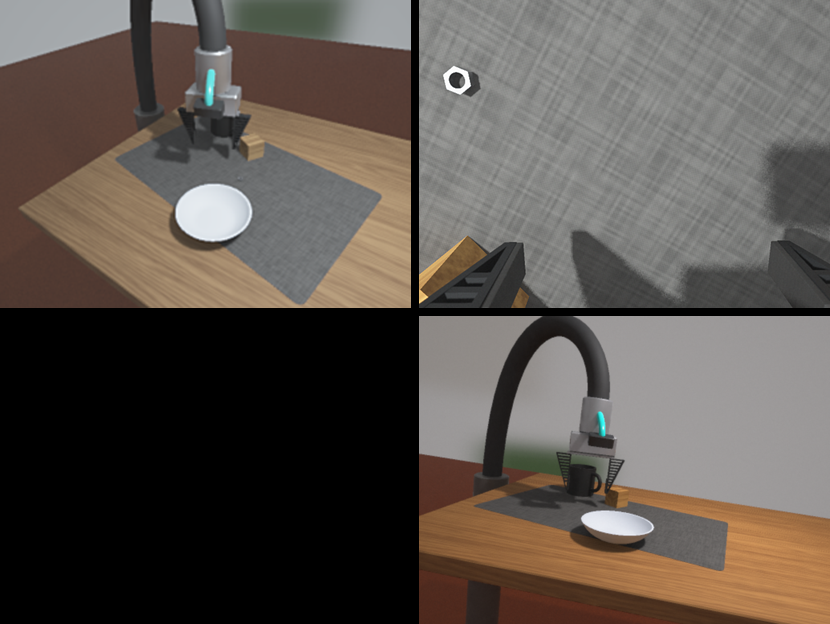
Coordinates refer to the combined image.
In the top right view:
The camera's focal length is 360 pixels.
* **end-effector offset to the nut seen at (x=451, y=80):** left 7.8 centimetres, then up 5.9 centimetres, then forward 3.7 centimetres
